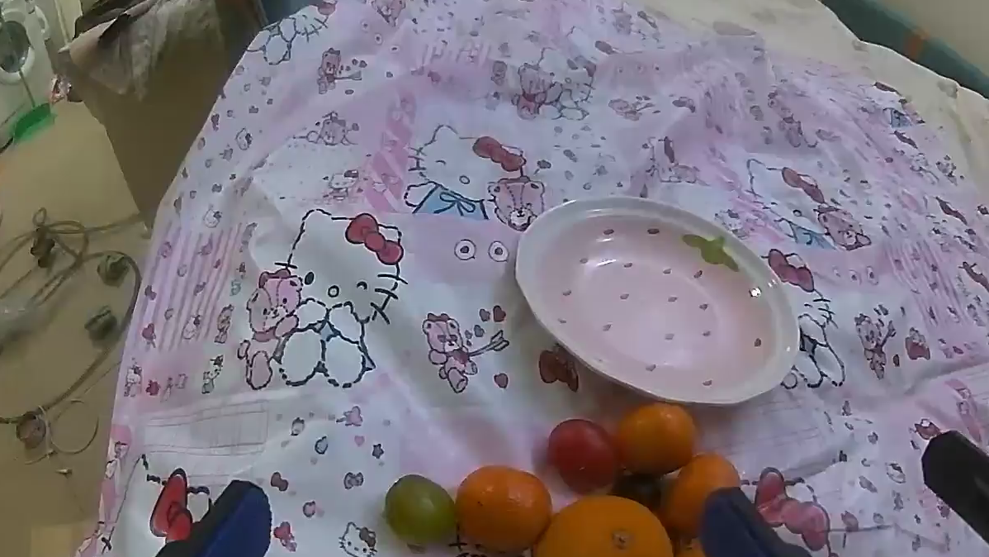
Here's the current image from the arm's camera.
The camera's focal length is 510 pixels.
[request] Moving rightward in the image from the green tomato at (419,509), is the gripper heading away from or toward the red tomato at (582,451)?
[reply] toward
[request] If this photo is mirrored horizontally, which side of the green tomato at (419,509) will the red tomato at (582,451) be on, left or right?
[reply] left
